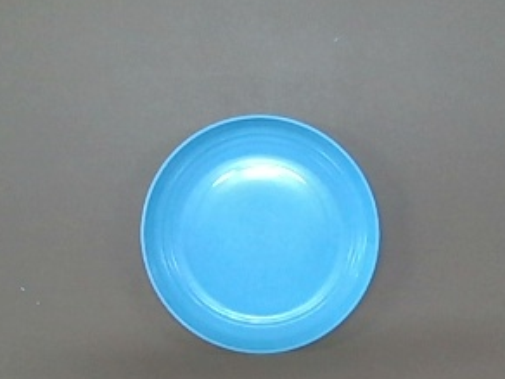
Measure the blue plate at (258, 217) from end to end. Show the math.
Real span ~ 19.5 cm
Endpoints: (260, 116), (260, 352)
Span in the image = 352 - 116 = 236 px
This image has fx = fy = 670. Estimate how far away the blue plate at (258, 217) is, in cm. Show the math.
Distance = focal length * real span / span in the image = 670 * 19.5 / 236 = 55.4 cm
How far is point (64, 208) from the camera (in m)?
0.577
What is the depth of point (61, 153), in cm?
57.0
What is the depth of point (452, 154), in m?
0.568
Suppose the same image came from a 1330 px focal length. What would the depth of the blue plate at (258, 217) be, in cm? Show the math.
Distance = focal length * real span / span in the image = 1330 * 19.5 / 236 = 109.9 cm
